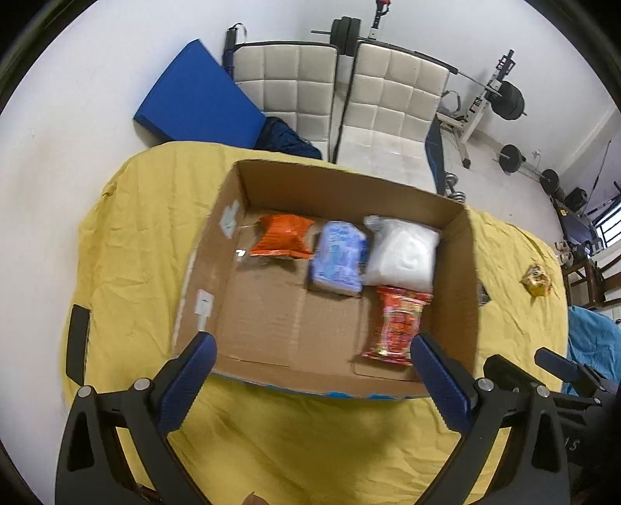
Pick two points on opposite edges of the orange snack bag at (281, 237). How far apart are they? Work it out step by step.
Real span ≈ 6.0 cm
Endpoints: (281, 256), (283, 214)
Span in the image = √((283 − 281)² + (256 − 214)²) = 42 px
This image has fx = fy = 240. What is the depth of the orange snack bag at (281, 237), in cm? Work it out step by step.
Depth = focal length × real span / span in the image = 240 × 6.0 / 42 = 34.3 cm
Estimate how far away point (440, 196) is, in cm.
29.0
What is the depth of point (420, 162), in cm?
88.2
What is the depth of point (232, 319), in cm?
33.1
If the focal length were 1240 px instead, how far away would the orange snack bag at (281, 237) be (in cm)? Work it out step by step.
Depth = focal length × real span / span in the image = 1240 × 6.0 / 42 = 177.1 cm
